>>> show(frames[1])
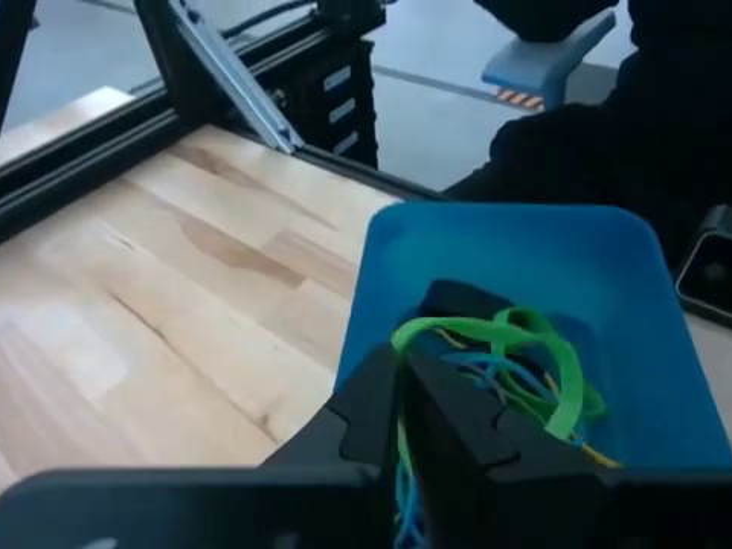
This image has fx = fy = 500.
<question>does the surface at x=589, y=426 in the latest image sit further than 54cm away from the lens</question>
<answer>No.</answer>
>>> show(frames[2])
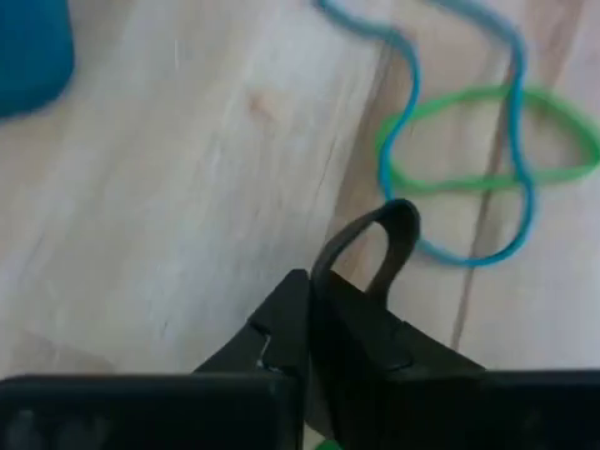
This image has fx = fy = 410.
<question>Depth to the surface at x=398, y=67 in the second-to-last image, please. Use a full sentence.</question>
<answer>The surface at x=398, y=67 in the second-to-last image has a depth from the camera of 240.7cm.</answer>
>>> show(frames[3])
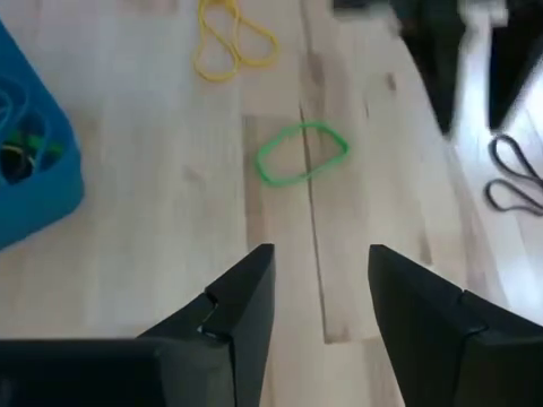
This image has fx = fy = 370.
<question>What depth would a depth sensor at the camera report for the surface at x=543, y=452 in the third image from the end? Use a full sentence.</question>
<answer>From where the picture was taken, the surface at x=543, y=452 in the third image from the end is about 6.1cm away.</answer>
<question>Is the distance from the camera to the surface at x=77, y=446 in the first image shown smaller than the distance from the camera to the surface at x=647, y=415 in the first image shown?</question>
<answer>No.</answer>
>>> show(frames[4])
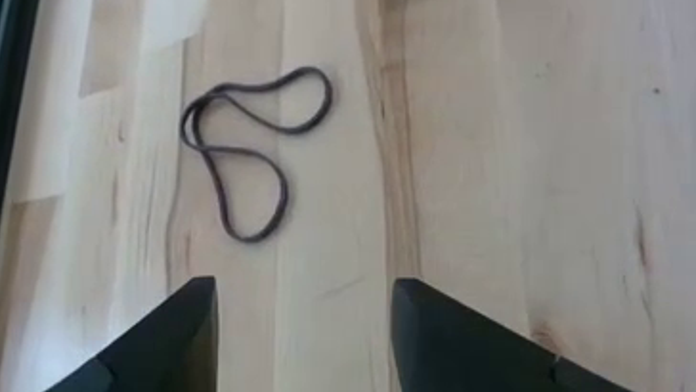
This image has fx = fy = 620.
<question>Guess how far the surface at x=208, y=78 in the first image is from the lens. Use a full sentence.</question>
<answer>In camera coordinates, the surface at x=208, y=78 in the first image has a depth of 43.2cm.</answer>
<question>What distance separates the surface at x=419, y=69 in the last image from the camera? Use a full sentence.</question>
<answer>Seen from the camera, the surface at x=419, y=69 in the last image lies at a depth of 23.3cm.</answer>
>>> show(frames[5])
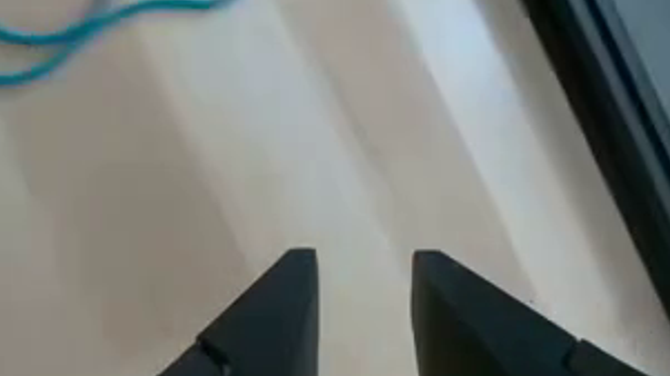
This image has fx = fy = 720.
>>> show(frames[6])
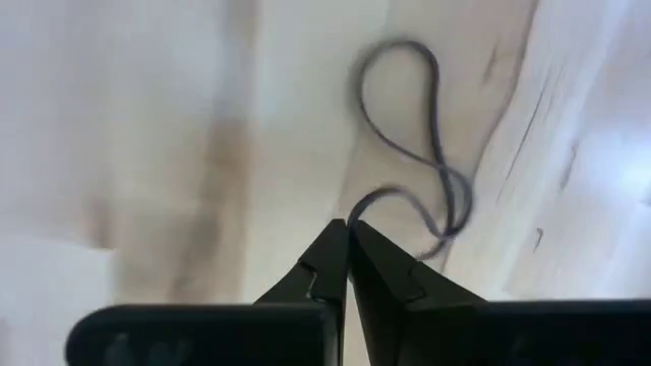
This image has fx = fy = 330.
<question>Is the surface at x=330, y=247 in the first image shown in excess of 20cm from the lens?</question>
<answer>Yes.</answer>
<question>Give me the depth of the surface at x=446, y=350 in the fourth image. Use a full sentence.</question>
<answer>Judging by eye, the surface at x=446, y=350 in the fourth image is 8.5cm from the camera.</answer>
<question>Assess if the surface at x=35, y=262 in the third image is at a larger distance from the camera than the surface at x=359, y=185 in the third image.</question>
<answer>No.</answer>
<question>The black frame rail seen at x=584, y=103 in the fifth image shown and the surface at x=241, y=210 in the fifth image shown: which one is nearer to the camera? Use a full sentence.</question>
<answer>The nearer to the camera, of the black frame rail seen at x=584, y=103 in the fifth image shown and the surface at x=241, y=210 in the fifth image shown, is the surface at x=241, y=210 in the fifth image shown.</answer>
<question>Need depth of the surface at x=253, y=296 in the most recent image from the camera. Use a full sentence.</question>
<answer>The distance between the lens and the surface at x=253, y=296 in the most recent image is 15.0cm.</answer>
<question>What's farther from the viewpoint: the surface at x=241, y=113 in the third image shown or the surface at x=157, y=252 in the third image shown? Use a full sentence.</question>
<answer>As for the surface at x=241, y=113 in the third image shown and the surface at x=157, y=252 in the third image shown, the farther away is the surface at x=241, y=113 in the third image shown.</answer>
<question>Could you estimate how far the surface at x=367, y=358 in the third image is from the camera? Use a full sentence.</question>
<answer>The range from the camera to the surface at x=367, y=358 in the third image is 22.3cm.</answer>
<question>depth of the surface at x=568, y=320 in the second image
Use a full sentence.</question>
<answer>From where the picture was taken, the surface at x=568, y=320 in the second image is about 12.3cm away.</answer>
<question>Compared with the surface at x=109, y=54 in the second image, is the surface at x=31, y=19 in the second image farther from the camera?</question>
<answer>No.</answer>
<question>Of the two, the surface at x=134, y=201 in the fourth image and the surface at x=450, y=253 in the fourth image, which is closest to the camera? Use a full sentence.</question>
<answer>Of the surface at x=450, y=253 in the fourth image and the surface at x=134, y=201 in the fourth image, the one nearer the lens is the surface at x=450, y=253 in the fourth image.</answer>
